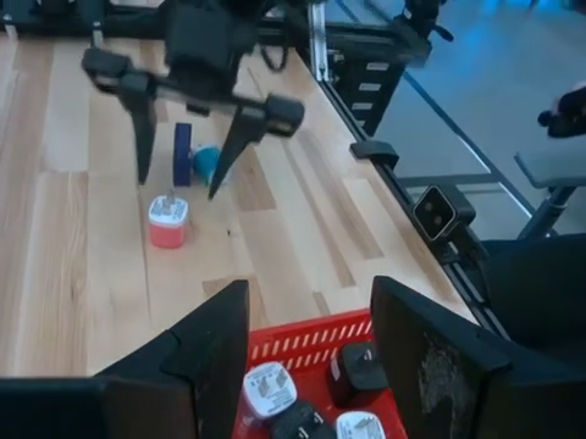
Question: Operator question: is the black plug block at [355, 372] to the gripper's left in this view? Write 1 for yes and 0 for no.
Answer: 0

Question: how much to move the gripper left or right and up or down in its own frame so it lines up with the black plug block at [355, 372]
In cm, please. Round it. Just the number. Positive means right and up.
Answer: 4, -12

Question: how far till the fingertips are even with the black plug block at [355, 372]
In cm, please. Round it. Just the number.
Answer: 11

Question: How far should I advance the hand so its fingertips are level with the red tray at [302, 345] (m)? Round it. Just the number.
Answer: 0.13

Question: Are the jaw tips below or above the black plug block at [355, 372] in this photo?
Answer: above

